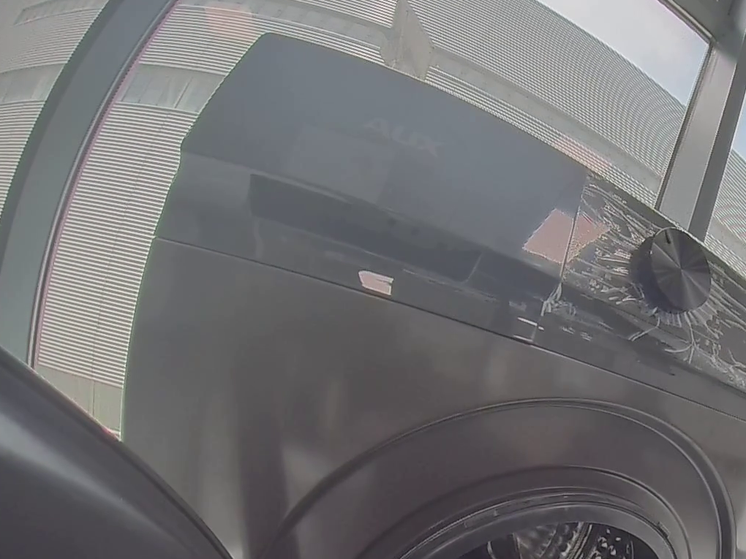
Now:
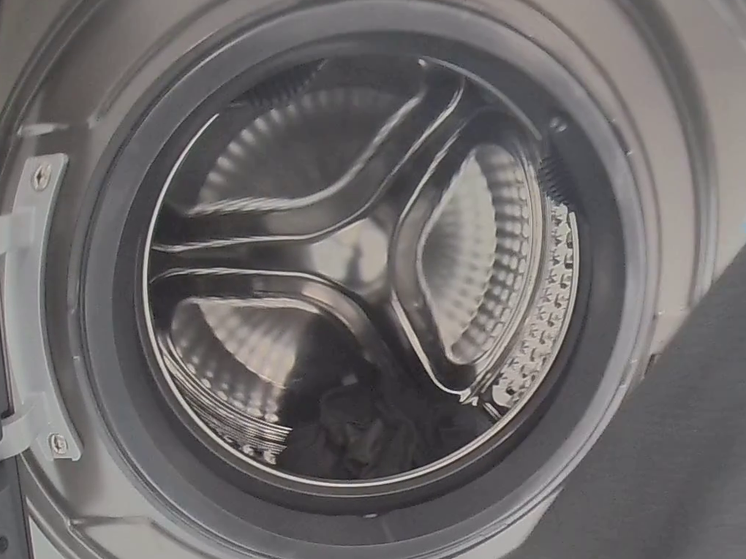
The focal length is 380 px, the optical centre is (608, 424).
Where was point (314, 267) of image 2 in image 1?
hidden
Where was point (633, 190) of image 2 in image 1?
[670, 549]
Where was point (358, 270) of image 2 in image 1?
hidden
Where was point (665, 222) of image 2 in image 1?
[694, 550]
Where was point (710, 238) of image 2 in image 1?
[727, 546]
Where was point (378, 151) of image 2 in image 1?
hidden
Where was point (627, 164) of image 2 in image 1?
[666, 538]
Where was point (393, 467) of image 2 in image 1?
out of view
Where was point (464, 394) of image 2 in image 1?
out of view
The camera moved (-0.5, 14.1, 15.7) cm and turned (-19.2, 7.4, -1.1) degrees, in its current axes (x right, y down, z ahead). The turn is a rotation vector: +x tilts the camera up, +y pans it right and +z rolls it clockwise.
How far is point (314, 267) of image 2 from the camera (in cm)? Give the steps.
In image 1: hidden, so can't triangulate
Estimated depth: about 32.2 cm
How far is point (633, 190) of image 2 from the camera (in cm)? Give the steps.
In image 1: (670, 549)
Lens distortion: too large to triangulate
Estimated depth: about 21.0 cm
